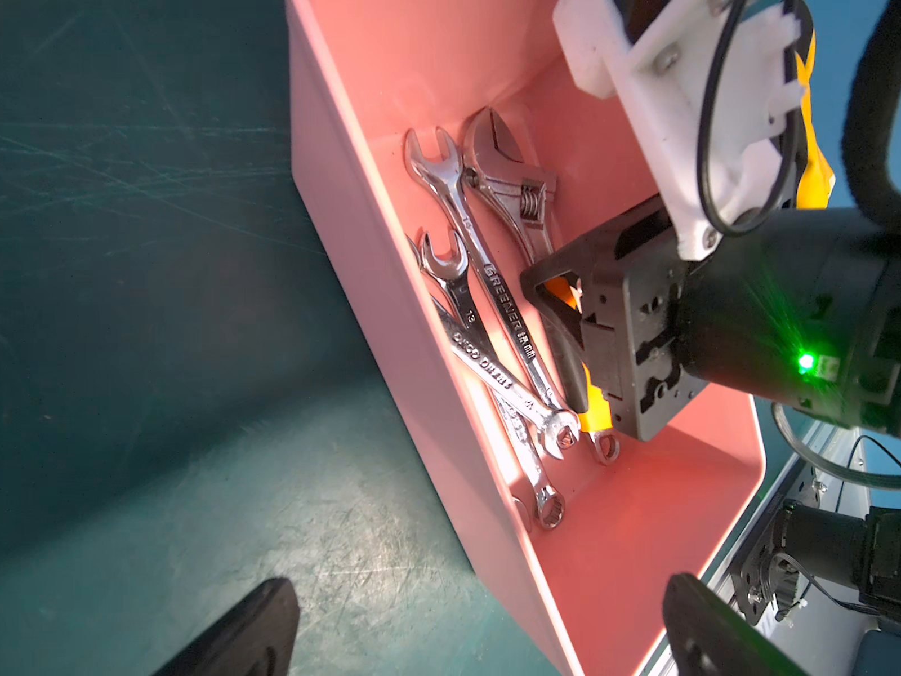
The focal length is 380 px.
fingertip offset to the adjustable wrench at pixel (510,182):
right 1 cm; up 7 cm; forward 15 cm
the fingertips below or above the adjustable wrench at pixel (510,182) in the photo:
below
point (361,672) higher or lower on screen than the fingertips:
lower
